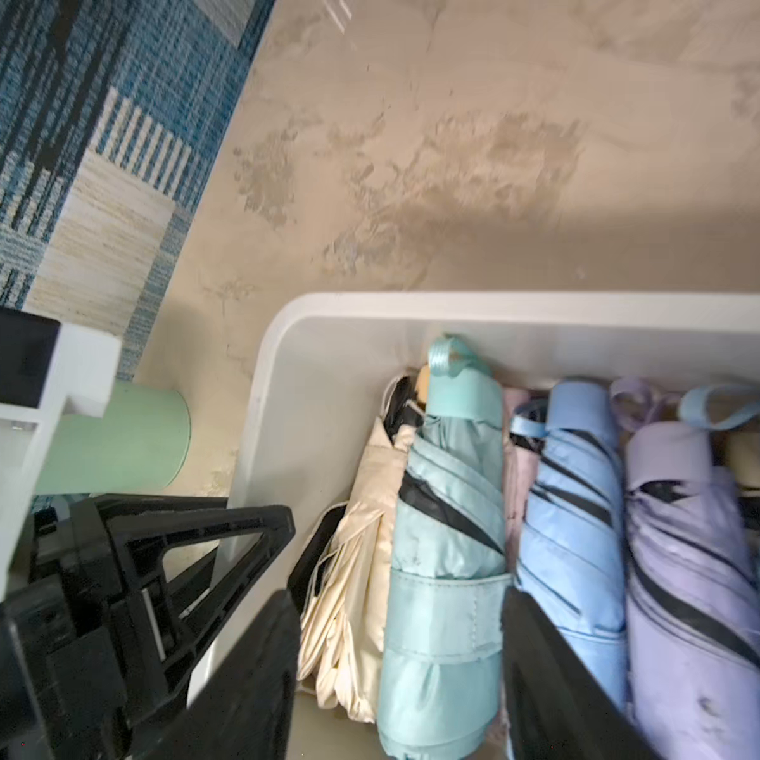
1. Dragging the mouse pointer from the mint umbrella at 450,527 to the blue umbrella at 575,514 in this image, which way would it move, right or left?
Right.
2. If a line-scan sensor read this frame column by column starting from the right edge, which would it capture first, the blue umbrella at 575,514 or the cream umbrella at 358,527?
The blue umbrella.
